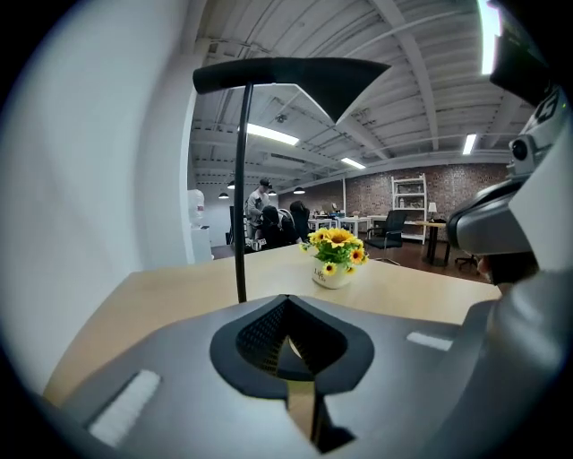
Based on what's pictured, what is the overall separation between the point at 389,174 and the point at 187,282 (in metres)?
5.404

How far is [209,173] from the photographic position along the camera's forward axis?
4327mm

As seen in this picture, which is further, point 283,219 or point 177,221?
point 283,219

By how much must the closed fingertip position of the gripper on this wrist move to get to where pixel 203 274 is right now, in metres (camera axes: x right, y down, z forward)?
(-0.319, 0.122, 0.338)

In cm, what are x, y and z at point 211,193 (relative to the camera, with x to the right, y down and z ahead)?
(-266.2, -126.1, 438.9)

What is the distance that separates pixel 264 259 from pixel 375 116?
3.464 m

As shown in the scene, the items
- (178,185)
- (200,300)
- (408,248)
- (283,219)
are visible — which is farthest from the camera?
(408,248)

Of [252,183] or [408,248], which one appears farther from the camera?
[252,183]

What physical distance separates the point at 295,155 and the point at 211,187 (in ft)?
10.167

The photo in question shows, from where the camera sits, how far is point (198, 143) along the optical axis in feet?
9.244

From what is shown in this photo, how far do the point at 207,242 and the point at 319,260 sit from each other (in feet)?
4.848

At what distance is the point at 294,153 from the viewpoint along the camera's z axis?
3.606 m

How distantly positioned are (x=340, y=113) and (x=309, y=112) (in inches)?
113.62

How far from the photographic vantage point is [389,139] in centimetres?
274.6

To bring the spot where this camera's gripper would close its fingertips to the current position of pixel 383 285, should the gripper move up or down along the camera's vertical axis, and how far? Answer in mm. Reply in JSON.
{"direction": "down", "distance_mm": 116}

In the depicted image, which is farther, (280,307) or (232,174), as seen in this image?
(232,174)

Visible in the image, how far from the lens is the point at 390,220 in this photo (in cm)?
202.9

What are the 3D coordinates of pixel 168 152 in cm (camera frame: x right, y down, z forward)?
(-75.7, -48.8, 63.6)

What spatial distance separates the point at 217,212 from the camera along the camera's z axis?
4455 millimetres

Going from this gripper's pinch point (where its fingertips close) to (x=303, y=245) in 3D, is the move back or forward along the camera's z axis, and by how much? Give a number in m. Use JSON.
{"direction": "forward", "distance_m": 0.262}

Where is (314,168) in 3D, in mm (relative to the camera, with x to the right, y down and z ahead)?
(1034, -2150, 4580)

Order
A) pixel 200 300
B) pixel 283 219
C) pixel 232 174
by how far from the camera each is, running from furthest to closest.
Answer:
pixel 232 174 → pixel 283 219 → pixel 200 300

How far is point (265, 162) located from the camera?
163.61 inches

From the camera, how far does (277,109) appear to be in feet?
6.705

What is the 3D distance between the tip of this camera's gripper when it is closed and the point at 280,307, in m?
0.023

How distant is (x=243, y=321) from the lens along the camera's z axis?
6.1cm

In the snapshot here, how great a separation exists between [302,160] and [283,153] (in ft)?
3.470
